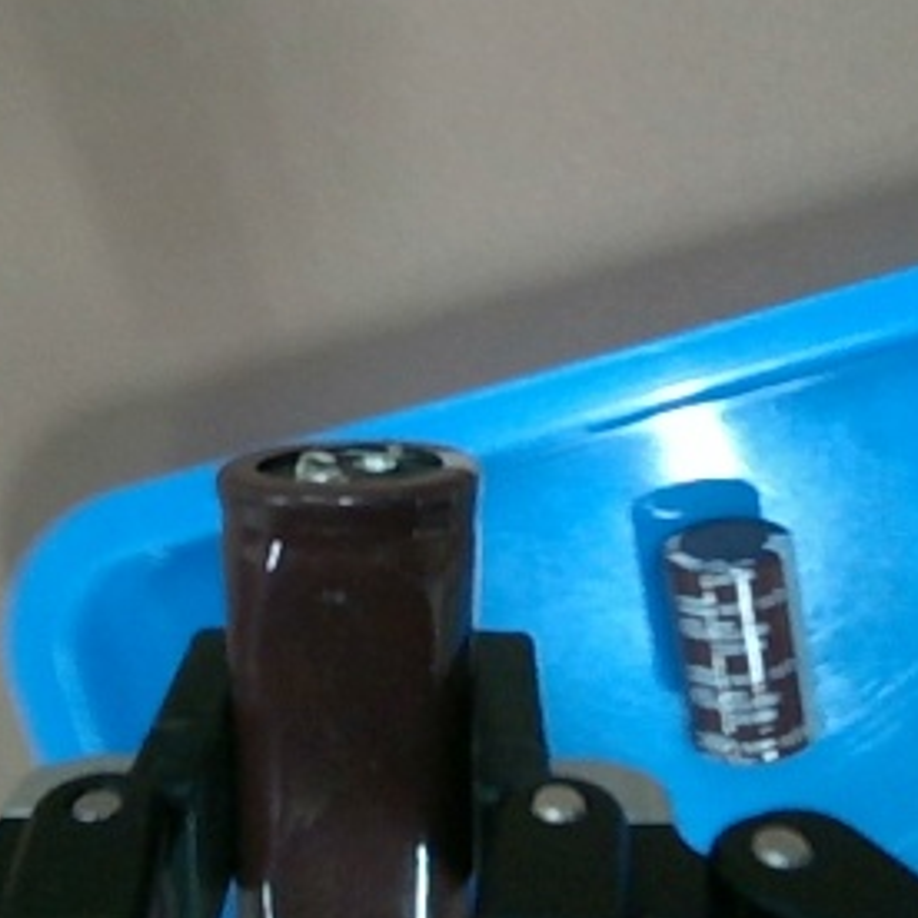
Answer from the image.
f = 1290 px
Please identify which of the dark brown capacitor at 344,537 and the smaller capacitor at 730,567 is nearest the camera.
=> the dark brown capacitor
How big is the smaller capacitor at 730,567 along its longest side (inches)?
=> 2.0 in
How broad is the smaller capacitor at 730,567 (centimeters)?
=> 2.5 cm
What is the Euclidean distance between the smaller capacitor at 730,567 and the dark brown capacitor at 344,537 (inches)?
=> 6.2 in
